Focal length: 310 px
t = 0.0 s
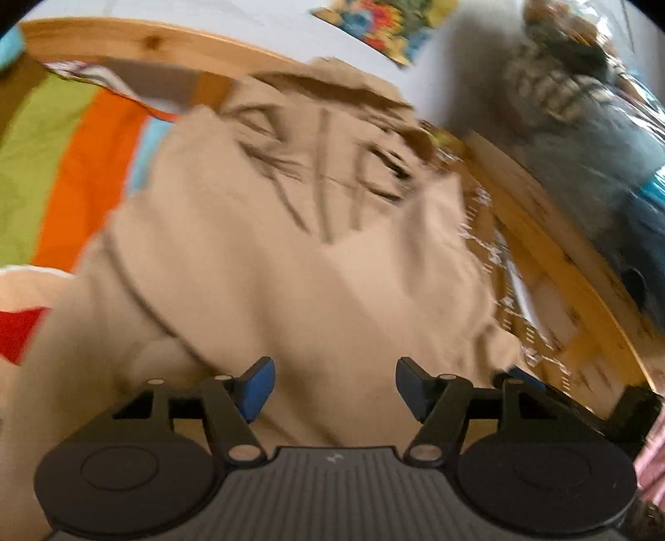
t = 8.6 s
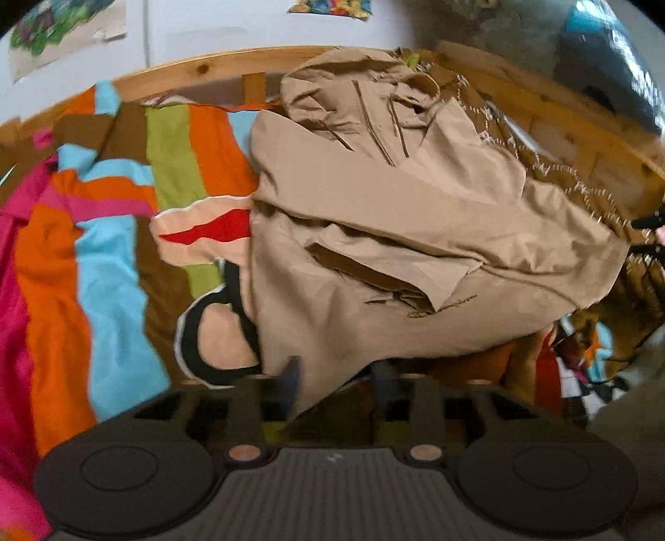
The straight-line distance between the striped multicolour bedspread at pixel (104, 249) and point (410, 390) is 26 centimetres.
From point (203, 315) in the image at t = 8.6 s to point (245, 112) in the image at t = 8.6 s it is 42 centimetres.
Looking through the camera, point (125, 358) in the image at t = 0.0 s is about 18 centimetres away.
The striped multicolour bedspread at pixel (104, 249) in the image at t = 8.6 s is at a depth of 21 centimetres.
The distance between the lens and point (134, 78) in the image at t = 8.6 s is 36 centimetres.
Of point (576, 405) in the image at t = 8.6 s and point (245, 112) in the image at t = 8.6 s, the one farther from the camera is point (245, 112) in the image at t = 8.6 s.
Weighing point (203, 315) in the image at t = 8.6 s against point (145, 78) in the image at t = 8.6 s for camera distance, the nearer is point (203, 315) in the image at t = 8.6 s.
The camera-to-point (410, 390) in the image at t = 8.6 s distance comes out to 10 centimetres.
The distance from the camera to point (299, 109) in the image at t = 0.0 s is 39 centimetres.
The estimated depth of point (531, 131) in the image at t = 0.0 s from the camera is 48 centimetres.
